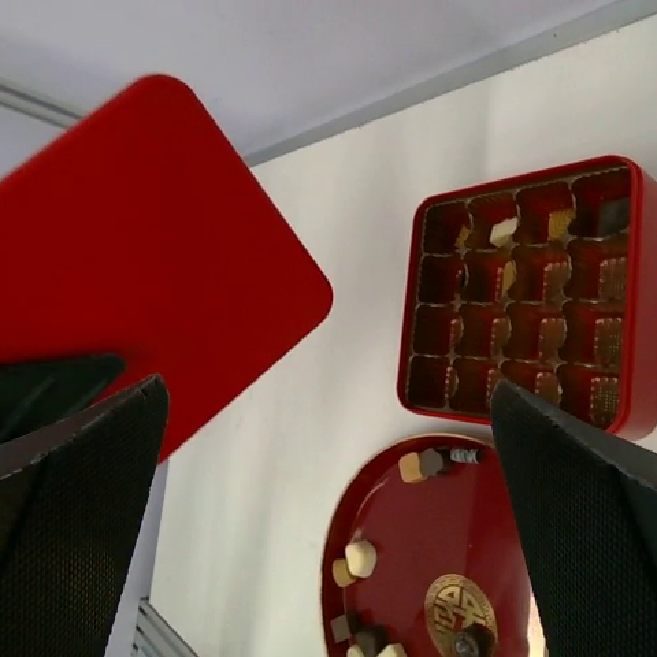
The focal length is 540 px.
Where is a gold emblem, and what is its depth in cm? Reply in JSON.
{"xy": [455, 602], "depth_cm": 43.7}
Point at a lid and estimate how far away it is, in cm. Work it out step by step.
Pixel: (133, 242)
Edges: (22, 165), (210, 416)
Size in the image = sqrt((210 - 22)^2 + (416 - 165)^2) = 314 px
Actual size: about 17.1 cm
Depth = focal length * actual size / size in the image = 540 * 17.1 / 314 = 29.4 cm
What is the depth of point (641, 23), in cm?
40.0
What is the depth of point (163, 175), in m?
0.285
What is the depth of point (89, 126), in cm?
27.0
